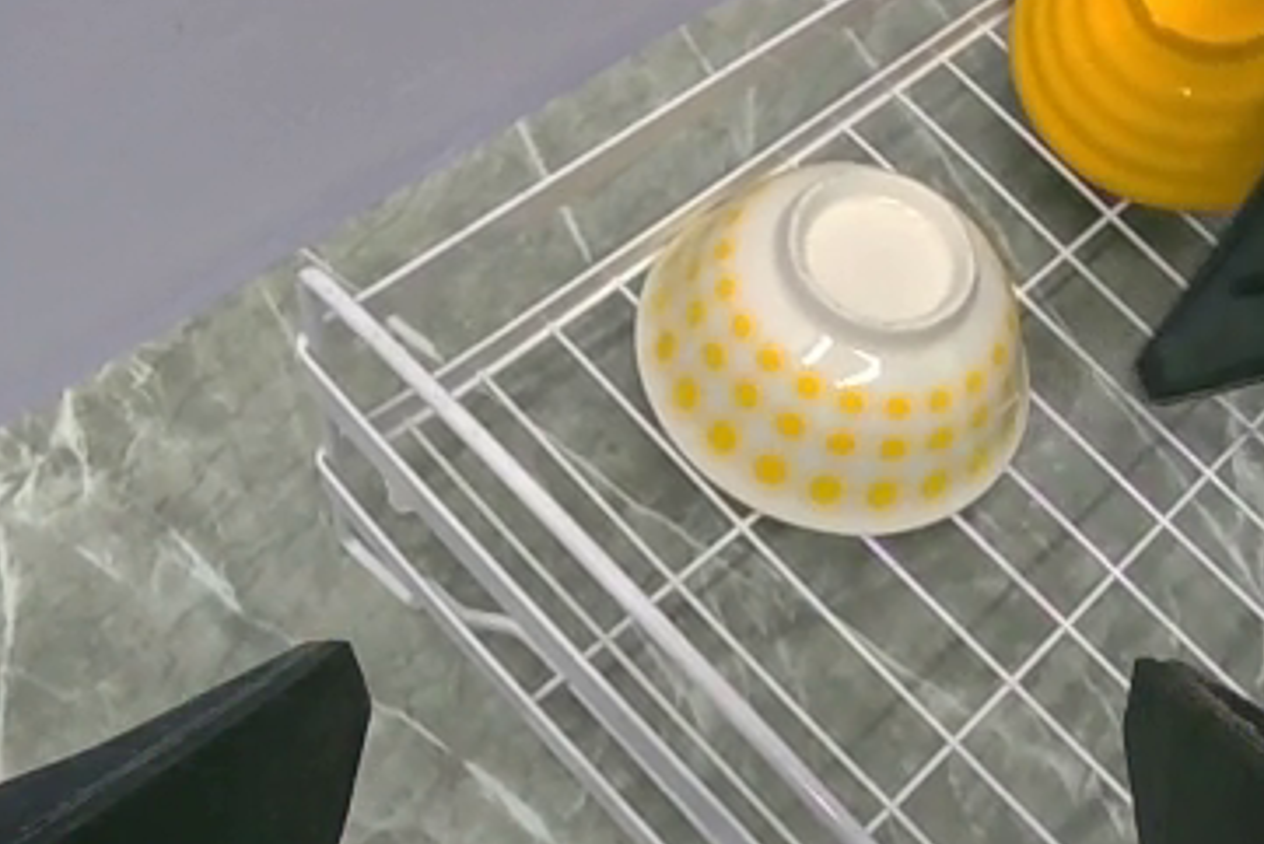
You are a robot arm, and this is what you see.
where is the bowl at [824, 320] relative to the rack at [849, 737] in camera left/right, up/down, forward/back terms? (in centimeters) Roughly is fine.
1 to the left, 12 up and 5 back

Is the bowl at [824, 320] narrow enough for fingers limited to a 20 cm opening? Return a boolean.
True

